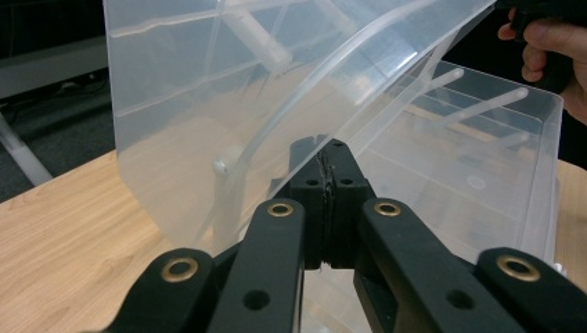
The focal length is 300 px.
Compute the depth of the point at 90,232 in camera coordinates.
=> 33.9 centimeters.
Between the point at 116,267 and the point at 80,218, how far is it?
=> 9.1 centimeters.
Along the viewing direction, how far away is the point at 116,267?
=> 30.9 centimeters.
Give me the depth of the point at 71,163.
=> 135.8 centimeters.
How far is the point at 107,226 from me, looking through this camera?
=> 34.5 centimeters.
